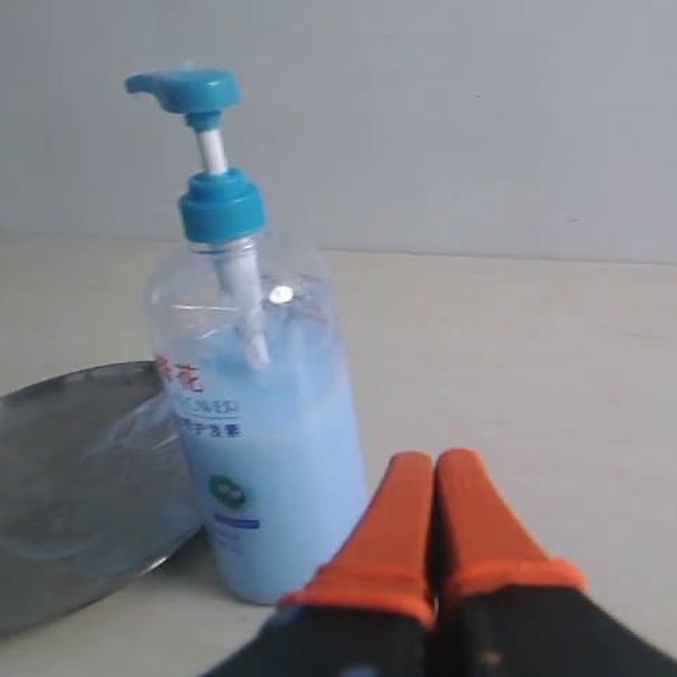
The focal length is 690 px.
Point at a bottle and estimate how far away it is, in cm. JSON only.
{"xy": [250, 358], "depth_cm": 31.0}
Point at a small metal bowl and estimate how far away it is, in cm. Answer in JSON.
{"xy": [83, 490], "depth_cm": 46.7}
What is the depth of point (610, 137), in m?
0.63
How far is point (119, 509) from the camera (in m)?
0.45
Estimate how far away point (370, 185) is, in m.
0.74
